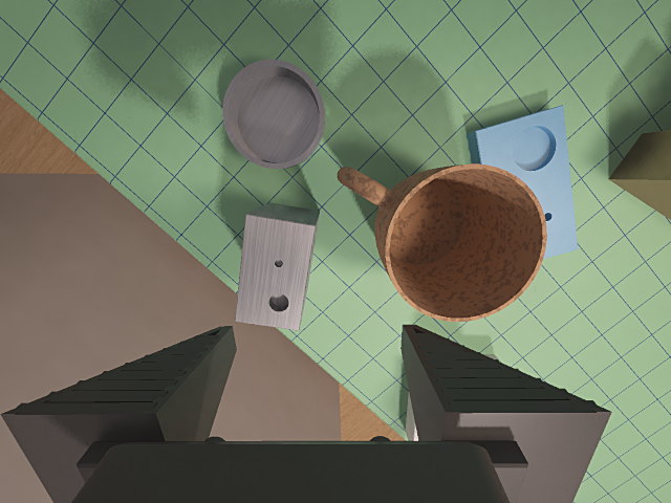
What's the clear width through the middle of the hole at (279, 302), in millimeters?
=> around 11 millimeters
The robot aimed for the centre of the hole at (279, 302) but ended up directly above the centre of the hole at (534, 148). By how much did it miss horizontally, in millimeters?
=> around 181 millimeters
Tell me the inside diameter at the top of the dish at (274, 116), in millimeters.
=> around 55 millimeters
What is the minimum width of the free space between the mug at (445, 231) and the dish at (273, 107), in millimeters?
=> around 24 millimeters
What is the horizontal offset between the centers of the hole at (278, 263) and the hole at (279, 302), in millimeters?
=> around 22 millimeters
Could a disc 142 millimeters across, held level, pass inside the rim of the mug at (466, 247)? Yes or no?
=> no
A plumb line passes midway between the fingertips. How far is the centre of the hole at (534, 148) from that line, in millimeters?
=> around 157 millimeters
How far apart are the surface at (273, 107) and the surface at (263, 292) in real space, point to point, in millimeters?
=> around 122 millimeters
